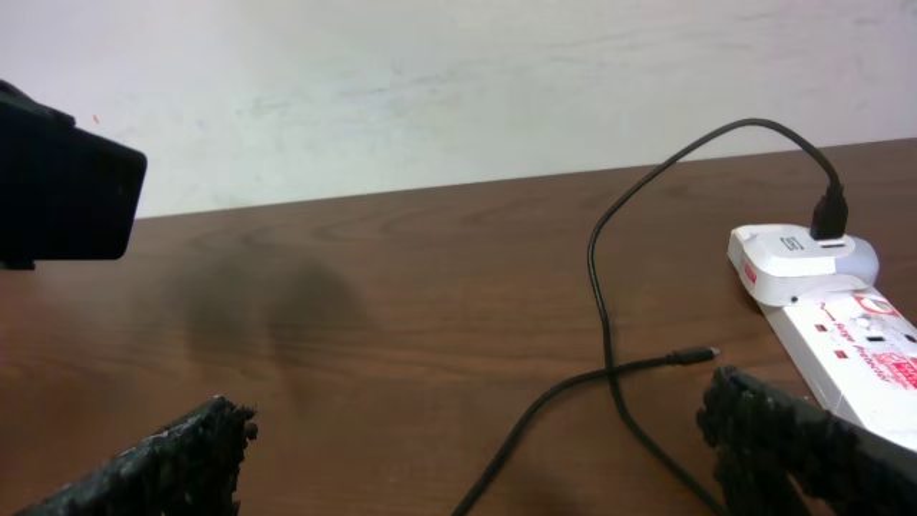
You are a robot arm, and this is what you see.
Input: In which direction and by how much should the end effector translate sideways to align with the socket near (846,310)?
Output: 9.4 in right to line up with the socket near (846,310).
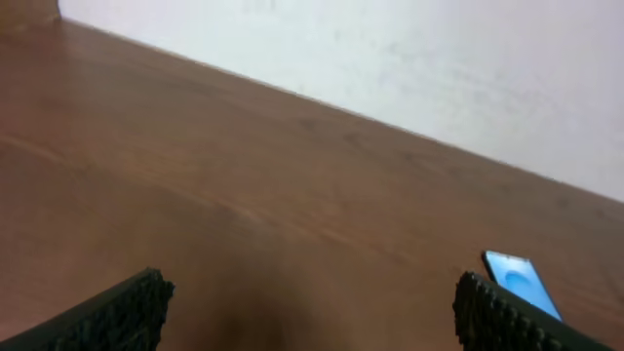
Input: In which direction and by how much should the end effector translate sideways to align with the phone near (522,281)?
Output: 10.6 in right to line up with the phone near (522,281).
